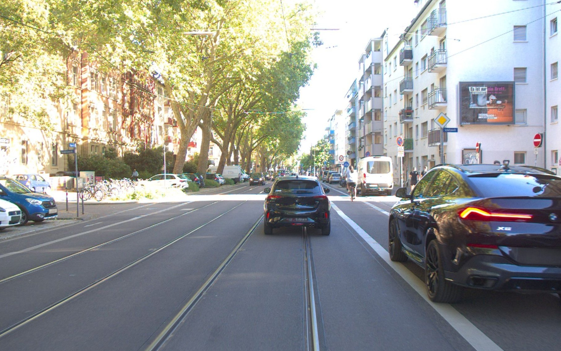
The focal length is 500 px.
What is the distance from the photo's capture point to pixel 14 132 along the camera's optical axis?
3770 centimetres

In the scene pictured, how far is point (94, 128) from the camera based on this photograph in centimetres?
5114

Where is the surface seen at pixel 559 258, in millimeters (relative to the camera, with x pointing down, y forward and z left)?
(827, 5229, -2907)

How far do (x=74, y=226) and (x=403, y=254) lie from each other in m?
11.9

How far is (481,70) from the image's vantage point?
34.2m

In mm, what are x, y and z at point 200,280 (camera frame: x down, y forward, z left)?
(1455, 7329, 1169)

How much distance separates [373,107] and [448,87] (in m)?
27.4

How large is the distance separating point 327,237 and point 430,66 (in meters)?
29.1

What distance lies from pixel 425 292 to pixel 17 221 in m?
13.1

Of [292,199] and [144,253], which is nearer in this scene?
[144,253]

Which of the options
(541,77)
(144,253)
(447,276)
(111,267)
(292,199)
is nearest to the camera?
(447,276)

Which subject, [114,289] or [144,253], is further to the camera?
[144,253]

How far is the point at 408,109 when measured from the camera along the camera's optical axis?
154 feet

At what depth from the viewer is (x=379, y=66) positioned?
65700 mm

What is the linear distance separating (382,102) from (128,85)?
32.0 meters

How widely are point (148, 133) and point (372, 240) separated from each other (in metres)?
63.2

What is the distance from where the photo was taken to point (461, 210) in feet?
18.6

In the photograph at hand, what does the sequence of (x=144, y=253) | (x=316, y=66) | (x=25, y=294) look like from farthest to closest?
(x=316, y=66) → (x=144, y=253) → (x=25, y=294)

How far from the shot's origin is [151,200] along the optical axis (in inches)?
1158

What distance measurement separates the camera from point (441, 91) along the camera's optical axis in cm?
3626

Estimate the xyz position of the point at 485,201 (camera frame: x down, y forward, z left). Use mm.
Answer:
(268, 5394, -2206)

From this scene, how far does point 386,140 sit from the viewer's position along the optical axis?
62239 millimetres

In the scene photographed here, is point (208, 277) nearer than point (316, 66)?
Yes
